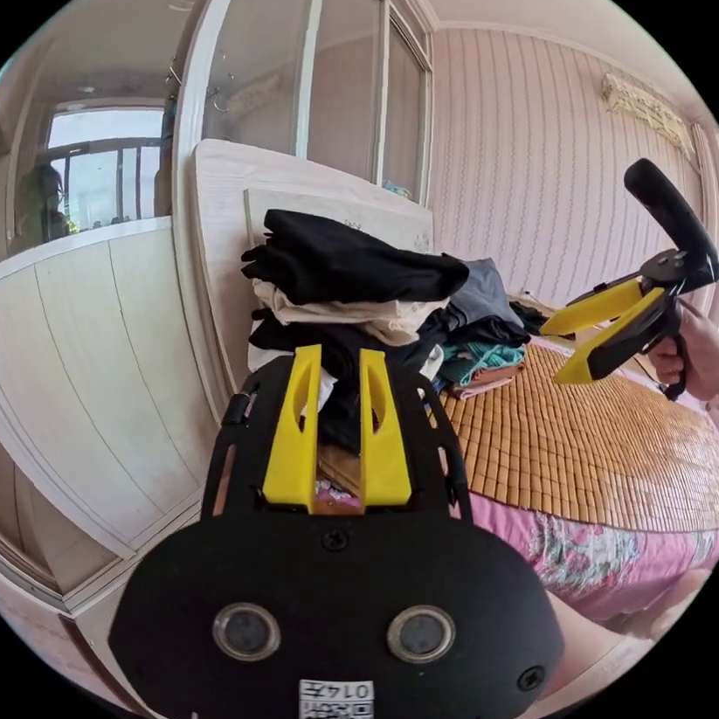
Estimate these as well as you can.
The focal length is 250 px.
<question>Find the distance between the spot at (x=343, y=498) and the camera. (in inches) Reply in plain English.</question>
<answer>In camera coordinates, the spot at (x=343, y=498) has a depth of 16.8 inches.</answer>
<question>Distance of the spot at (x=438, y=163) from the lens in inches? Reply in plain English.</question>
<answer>Seen from the camera, the spot at (x=438, y=163) lies at a depth of 69.3 inches.</answer>
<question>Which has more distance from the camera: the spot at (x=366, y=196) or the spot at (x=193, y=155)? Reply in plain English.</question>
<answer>Of the pair the spot at (x=193, y=155) and the spot at (x=366, y=196), the one farther out is the spot at (x=366, y=196).</answer>
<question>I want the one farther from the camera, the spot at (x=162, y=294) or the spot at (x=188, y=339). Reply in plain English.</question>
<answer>Seen from the camera, of the spot at (x=162, y=294) and the spot at (x=188, y=339) the further one is the spot at (x=188, y=339).</answer>
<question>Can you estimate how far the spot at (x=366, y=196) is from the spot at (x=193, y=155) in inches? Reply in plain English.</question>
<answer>The distance separating the spot at (x=193, y=155) and the spot at (x=366, y=196) is roughly 30.8 inches.</answer>
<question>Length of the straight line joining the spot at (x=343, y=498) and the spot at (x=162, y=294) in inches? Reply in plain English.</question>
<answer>A string stretched from the spot at (x=343, y=498) to the spot at (x=162, y=294) would measure 25.4 inches.</answer>
